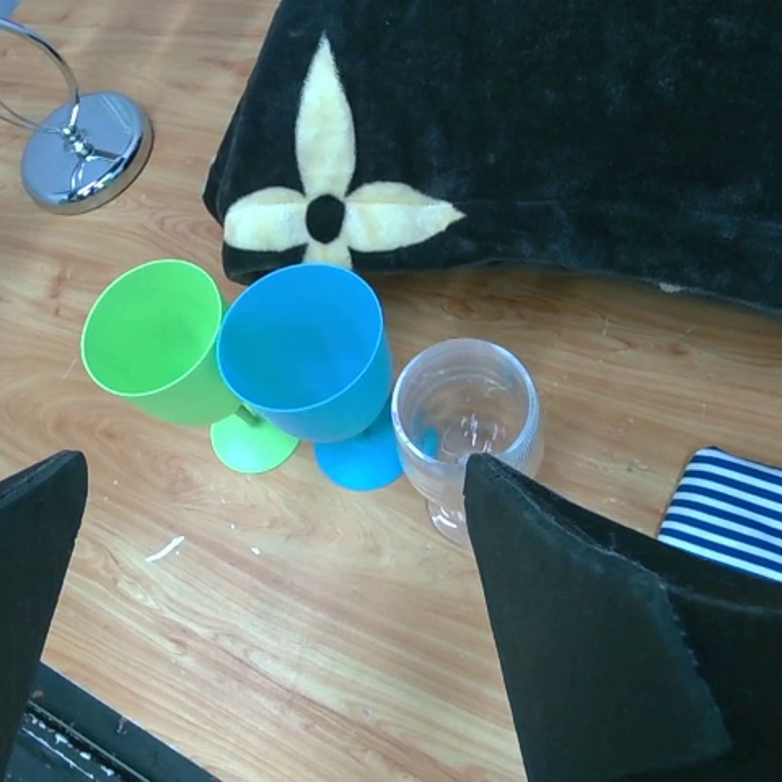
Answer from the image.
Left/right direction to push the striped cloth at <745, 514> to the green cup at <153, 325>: left.
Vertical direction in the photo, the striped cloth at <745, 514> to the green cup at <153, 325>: up.
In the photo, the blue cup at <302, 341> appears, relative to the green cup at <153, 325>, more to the right.
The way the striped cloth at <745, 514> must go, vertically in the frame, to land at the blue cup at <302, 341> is up.
